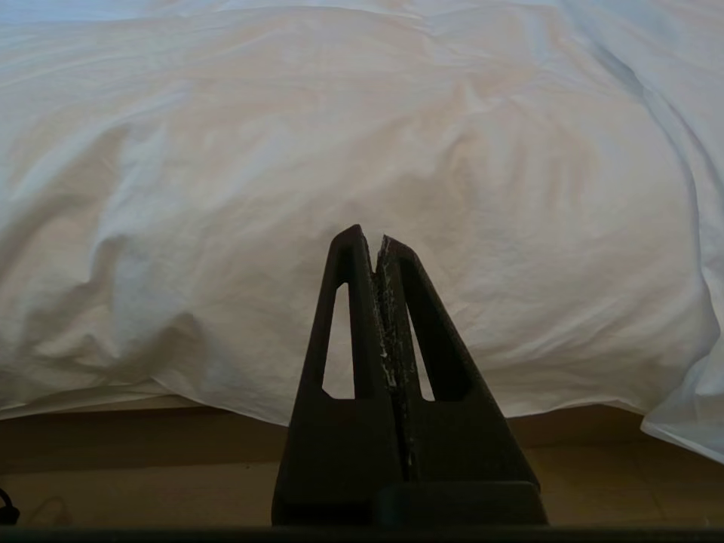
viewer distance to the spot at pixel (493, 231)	39.7 centimetres
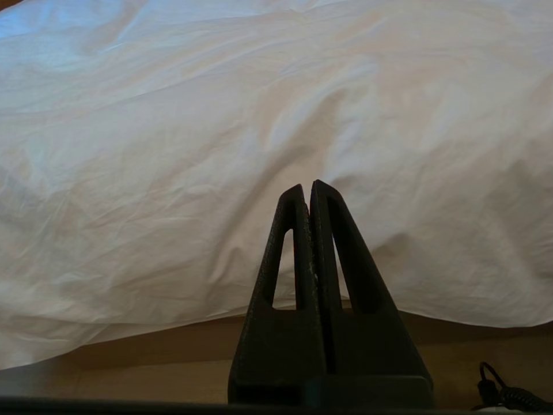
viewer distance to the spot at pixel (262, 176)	37.6 centimetres
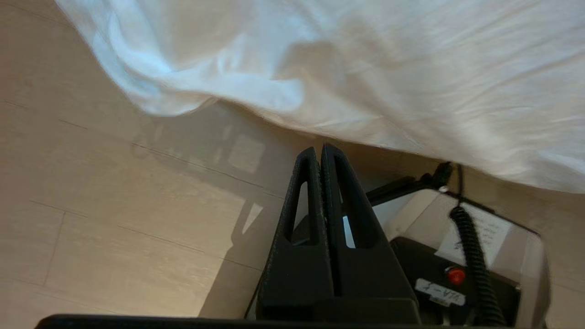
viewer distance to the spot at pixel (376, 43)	17.5 centimetres
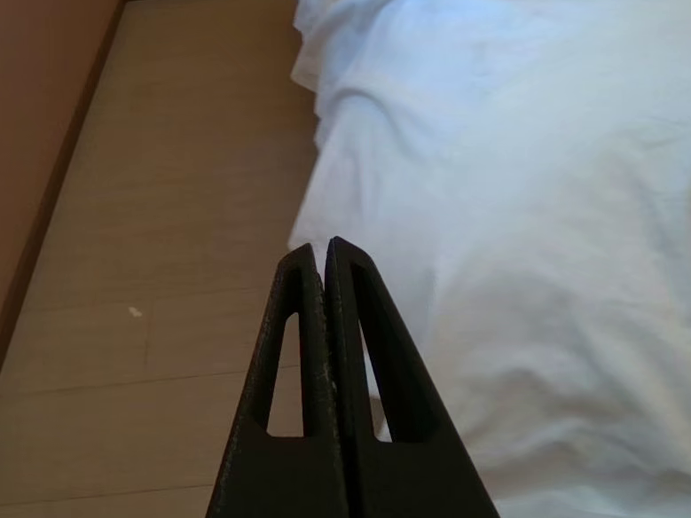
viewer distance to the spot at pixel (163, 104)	162.4 centimetres
